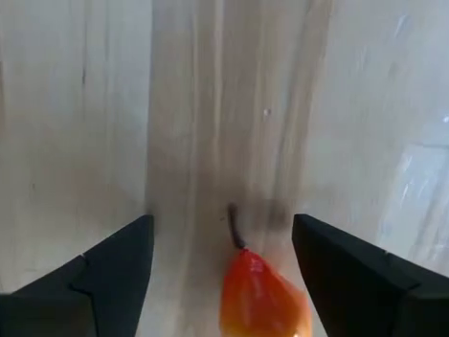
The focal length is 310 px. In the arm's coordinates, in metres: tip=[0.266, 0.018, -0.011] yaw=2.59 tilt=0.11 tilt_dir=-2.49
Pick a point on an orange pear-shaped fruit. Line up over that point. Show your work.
Orange pear-shaped fruit: at (263, 302)
Where the gripper would land: (228, 222)
Offset right in the picture ≈ 0.009 m
Offset up in the picture ≈ -0.019 m
Picture right, in the arm's axes = (cos(yaw), sin(yaw)) = (cos(2.59), sin(2.59)) = (-0.852, 0.524)
Picture up, in the arm's axes = (-sin(yaw), cos(yaw)) = (-0.524, -0.852)
Move = offset right × picture right + offset up × picture up = 0.009 × (-0.852, 0.524) + (-0.019) × (-0.524, -0.852) = (0.002, 0.021) m
Goal = tip + move = (0.266, 0.018) + (0.002, 0.021) = (0.268, 0.039) m
Length of the move = √(0.002² + 0.021²) = 0.021 m
Already lined up (within 0.02 m)? 0.021 ≥ 0.02, so no
